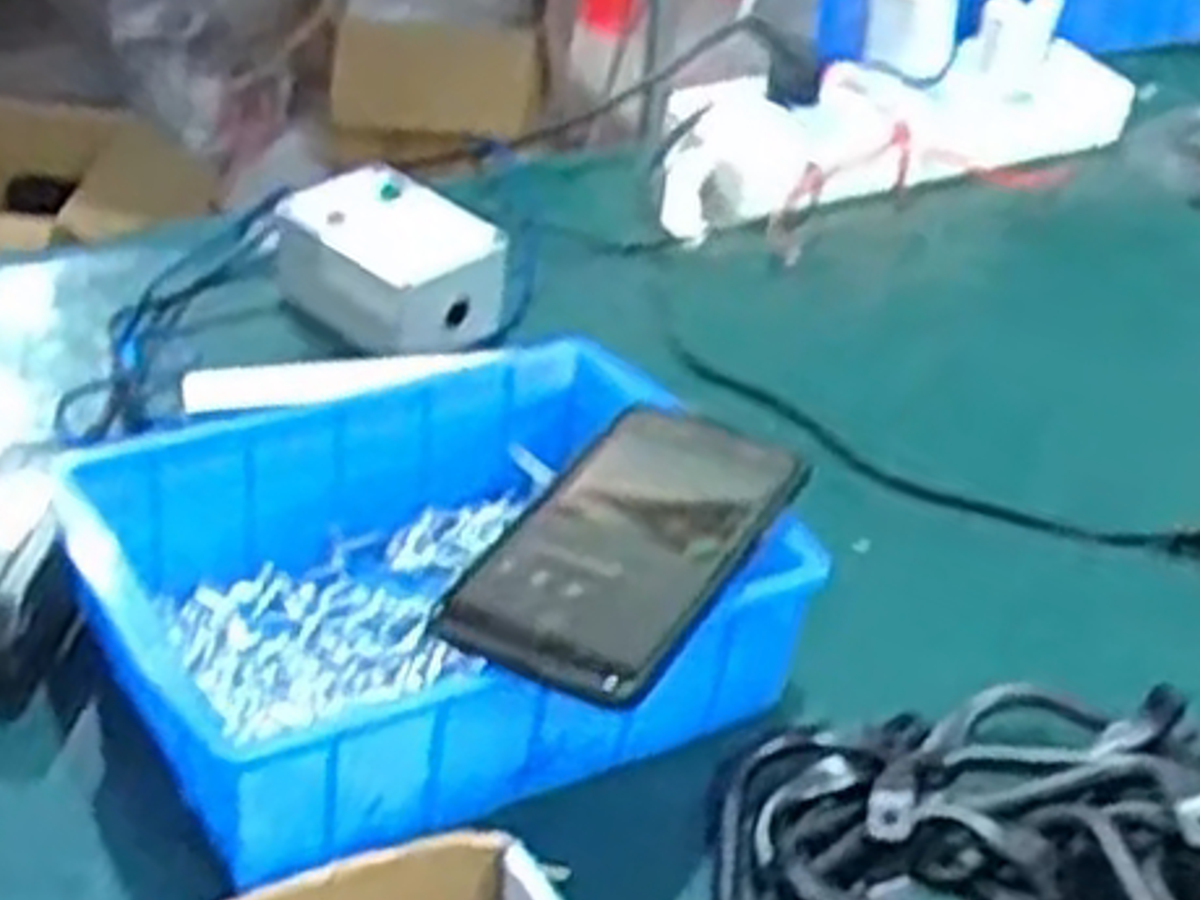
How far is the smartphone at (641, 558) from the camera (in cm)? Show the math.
Edges: (713, 420), (522, 677)
Physical span across the line of sight ~ 11.4 cm
Span in pixels = sqrt((713 - 522)**2 + (677 - 420)**2) = 320 px
Focal length ~ 1720 px
Distance = focal length * physical span / span in pixels = 1720 * 11.4 / 320 = 61.3 cm
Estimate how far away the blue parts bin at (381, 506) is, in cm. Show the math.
Edges: (134, 712), (799, 520)
Physical span across the line of sight ~ 26.6 cm
Span in pixels = sqrt((799 - 134)**2 + (712 - 520)**2) = 692 px
Distance = focal length * physical span / span in pixels = 1720 * 26.6 / 692 = 66.1 cm
